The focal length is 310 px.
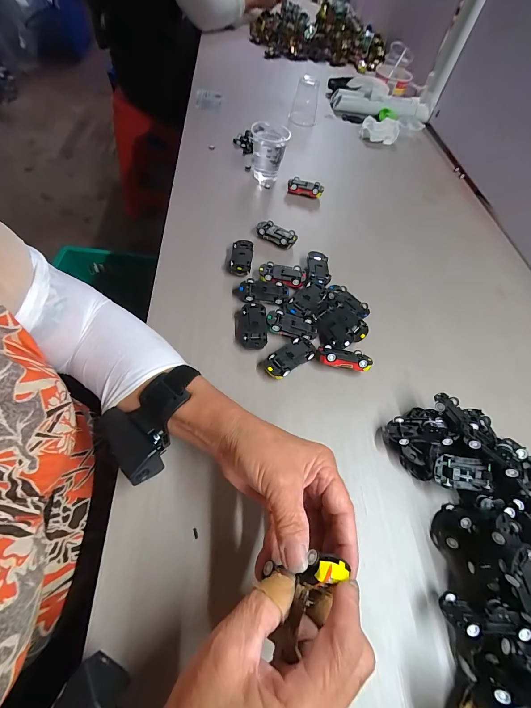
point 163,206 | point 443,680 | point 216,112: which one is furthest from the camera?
point 163,206

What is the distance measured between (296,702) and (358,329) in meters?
0.327

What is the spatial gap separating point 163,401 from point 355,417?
0.207m

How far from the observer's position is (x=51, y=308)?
25.8 cm

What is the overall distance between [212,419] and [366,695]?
0.238 meters

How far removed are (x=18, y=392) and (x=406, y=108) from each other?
38.87 inches

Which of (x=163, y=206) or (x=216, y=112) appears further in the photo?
(x=163, y=206)

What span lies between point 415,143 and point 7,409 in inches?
34.99

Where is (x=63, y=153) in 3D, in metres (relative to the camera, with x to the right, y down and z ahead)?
(-1.078, -1.069, 1.631)

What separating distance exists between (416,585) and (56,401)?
34.8 cm

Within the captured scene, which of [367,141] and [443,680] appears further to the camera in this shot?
[367,141]

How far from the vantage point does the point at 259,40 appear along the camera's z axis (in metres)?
0.880

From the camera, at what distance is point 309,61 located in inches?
33.35

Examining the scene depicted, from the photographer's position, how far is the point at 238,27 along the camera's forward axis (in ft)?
2.933

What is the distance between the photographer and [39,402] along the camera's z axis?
0.232m

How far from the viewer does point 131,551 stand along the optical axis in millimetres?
271

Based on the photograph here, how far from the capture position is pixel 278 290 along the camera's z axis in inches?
15.82

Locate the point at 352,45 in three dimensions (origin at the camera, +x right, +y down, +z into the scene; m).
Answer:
(0.262, -0.923, 0.916)

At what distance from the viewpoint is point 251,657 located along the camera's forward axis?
162 mm

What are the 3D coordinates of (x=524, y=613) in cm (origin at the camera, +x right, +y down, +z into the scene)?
(19.7, 19.7, 23.2)

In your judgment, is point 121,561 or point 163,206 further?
point 163,206

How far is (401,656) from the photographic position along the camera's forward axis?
24.4cm

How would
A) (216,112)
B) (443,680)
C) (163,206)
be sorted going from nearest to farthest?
(443,680), (216,112), (163,206)
